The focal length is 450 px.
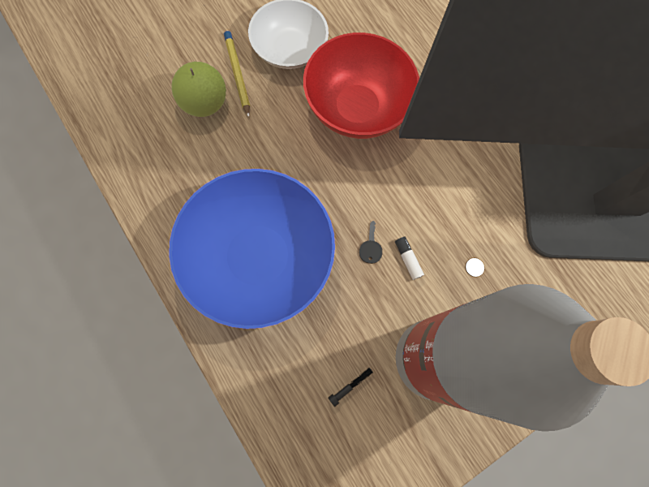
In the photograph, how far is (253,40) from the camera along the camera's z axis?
57.3cm

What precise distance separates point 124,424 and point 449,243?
0.931 metres

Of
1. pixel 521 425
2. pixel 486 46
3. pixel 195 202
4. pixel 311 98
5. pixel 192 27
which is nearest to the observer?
pixel 521 425

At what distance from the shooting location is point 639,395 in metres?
1.133

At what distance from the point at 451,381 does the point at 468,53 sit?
0.748ft

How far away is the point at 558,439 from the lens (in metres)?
1.099

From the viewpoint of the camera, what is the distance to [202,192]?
0.492 meters

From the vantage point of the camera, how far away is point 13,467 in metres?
1.042

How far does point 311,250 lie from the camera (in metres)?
0.513

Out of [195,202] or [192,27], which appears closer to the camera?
[195,202]

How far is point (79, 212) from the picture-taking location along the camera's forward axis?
3.955 feet

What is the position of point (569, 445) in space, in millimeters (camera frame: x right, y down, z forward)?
(596, 491, 1096)

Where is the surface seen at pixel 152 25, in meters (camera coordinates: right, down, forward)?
(-0.229, -0.291, 0.601)

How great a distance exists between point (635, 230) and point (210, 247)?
0.504m

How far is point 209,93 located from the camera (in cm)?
52.3

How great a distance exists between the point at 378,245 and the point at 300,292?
0.109m

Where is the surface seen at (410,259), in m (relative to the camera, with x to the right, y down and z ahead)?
(0.098, 0.018, 0.515)

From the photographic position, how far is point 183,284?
0.469 metres

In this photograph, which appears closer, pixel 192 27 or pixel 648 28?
pixel 648 28

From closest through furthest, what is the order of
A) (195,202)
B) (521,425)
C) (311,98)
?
(521,425), (195,202), (311,98)

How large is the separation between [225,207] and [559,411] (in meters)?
0.390

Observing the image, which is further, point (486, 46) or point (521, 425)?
point (486, 46)

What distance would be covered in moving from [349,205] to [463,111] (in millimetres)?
196
